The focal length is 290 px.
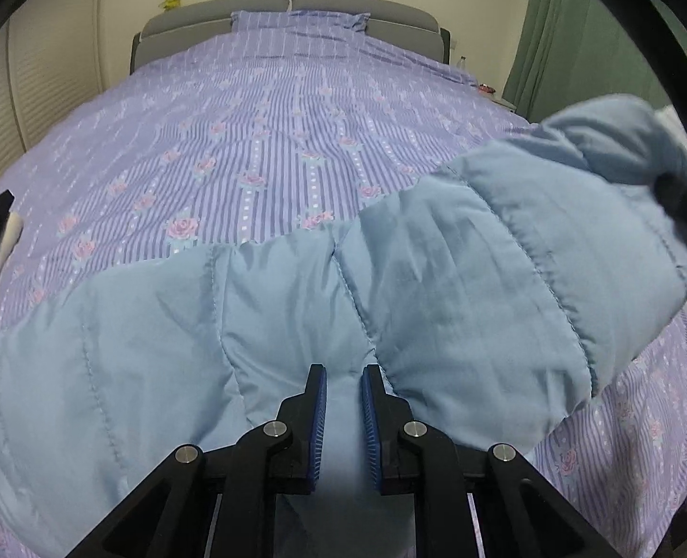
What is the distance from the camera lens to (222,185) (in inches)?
8.76

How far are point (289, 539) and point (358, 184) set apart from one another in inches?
9.83

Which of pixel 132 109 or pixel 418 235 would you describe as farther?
pixel 132 109

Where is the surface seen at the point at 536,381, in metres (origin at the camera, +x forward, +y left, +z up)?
(0.083, -0.069, -0.035)

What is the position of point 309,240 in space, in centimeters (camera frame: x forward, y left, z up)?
(15.7, 1.8, 2.1)

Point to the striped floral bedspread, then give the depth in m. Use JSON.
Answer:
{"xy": [270, 135], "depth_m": 0.294}

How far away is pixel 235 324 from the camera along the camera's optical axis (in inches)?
5.03

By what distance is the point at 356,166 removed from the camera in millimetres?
267

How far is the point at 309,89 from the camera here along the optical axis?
447 millimetres

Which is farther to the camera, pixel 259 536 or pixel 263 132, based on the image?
pixel 263 132

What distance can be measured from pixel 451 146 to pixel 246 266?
1.124 feet

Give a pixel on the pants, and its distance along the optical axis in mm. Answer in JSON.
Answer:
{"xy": [260, 321], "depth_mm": 129}

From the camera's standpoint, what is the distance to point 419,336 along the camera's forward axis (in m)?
0.114

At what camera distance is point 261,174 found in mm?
237

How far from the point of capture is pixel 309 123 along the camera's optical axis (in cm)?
33.1

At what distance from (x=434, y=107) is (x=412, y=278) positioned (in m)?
0.511

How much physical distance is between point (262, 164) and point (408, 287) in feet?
0.635

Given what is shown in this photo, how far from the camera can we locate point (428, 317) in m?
0.114

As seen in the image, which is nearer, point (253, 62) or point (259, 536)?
point (259, 536)
